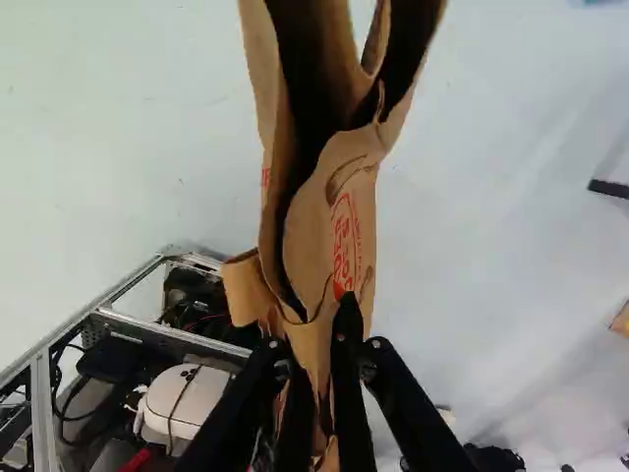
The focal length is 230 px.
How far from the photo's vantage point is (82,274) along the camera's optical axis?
0.759 meters

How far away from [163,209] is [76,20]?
453mm

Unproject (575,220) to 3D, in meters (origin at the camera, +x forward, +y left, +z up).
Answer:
(0.649, -0.713, 0.072)

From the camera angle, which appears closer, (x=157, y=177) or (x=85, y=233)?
(x=157, y=177)

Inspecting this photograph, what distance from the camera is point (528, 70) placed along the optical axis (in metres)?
0.500

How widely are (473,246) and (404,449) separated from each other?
2.376ft

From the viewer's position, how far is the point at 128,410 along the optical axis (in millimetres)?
399

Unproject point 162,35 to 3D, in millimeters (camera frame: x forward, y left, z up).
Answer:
(493, 354, 459)

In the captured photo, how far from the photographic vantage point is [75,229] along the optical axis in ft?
2.277

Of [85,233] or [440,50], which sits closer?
[440,50]

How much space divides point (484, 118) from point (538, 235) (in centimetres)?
38.5

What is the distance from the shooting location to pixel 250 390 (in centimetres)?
10.0

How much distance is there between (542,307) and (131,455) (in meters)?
1.128

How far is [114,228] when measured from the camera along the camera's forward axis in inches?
27.22

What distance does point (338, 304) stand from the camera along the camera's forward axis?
15.1 cm

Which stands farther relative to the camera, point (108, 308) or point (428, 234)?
point (428, 234)

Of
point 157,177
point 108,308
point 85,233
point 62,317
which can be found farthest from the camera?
point 62,317

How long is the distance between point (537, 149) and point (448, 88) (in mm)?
280

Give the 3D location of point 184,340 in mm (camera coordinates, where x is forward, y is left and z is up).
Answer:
(427, 258, -174)

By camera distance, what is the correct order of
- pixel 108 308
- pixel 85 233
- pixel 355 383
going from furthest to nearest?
pixel 85 233 → pixel 108 308 → pixel 355 383

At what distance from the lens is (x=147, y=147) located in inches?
23.41

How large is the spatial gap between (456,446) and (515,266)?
838mm

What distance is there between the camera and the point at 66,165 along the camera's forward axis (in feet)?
2.021
